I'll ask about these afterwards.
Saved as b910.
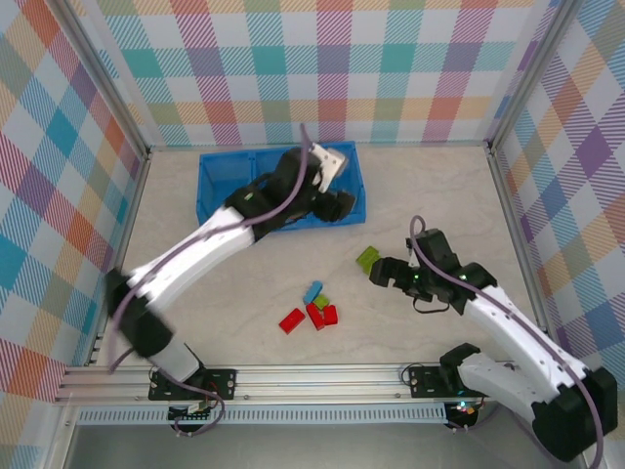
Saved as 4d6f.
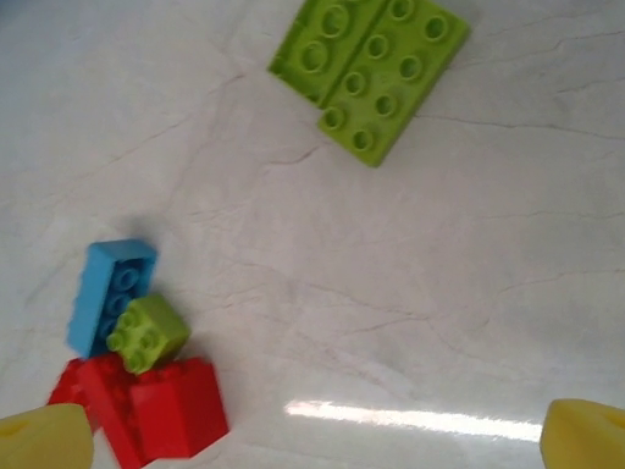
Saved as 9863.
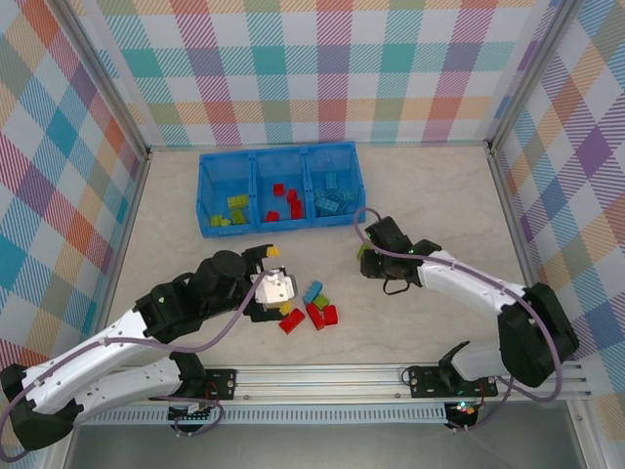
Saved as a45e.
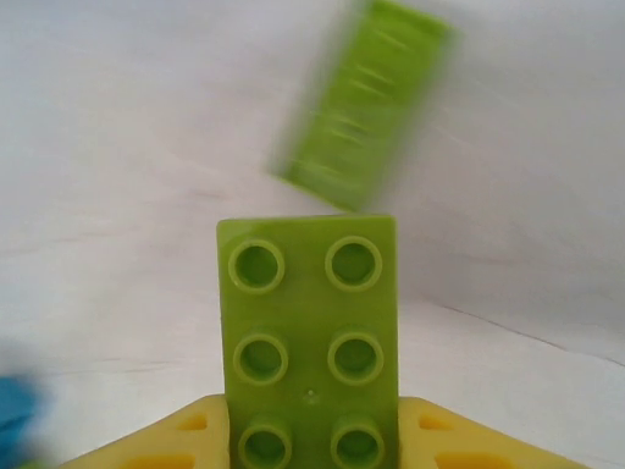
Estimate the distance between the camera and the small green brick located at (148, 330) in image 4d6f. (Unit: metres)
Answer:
0.249 m
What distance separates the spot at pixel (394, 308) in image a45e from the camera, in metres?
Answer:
0.081 m
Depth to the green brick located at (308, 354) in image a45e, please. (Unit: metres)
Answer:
0.081 m
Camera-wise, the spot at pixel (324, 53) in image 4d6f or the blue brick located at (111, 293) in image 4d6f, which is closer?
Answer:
the spot at pixel (324, 53) in image 4d6f
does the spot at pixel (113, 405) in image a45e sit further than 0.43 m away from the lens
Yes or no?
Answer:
no
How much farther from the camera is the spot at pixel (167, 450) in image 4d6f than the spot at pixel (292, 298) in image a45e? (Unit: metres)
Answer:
0.150 m
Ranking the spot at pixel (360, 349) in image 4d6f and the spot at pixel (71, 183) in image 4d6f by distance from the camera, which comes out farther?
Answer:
the spot at pixel (71, 183) in image 4d6f
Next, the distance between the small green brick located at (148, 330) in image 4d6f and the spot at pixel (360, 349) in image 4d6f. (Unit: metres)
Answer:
0.114 m
